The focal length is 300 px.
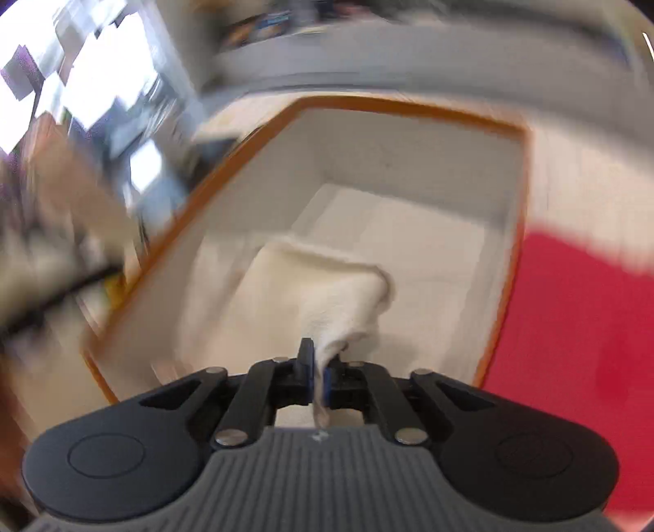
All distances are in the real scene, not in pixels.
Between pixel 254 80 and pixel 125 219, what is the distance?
2.056 m

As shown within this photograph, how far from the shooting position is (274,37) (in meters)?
1.536

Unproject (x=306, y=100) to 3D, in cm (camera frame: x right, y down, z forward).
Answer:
(-1.6, -16.5, 25.1)

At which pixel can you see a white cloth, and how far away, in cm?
(327, 295), 12.6 cm

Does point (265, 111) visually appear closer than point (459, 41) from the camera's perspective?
Yes

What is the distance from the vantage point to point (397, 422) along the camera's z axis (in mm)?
62

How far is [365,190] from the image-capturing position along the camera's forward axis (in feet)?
1.026

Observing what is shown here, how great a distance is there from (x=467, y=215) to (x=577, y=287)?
173 millimetres

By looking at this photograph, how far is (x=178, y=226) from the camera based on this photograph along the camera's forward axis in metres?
0.209

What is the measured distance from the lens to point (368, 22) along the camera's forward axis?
49.51 inches

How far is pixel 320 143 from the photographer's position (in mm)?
287

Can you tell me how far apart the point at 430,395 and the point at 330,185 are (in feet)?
0.967

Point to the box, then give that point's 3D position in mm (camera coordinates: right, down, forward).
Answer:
(409, 107), at (67, -134, 208)

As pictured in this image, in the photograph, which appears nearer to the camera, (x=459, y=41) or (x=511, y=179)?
(x=511, y=179)

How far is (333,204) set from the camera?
0.322 m

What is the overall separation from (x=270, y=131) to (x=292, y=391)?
0.779 feet

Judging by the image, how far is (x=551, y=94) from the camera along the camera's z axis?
37.34 inches

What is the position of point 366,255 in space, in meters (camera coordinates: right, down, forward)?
(0.038, -0.020, 0.281)

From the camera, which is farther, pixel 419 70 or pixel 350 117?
pixel 419 70
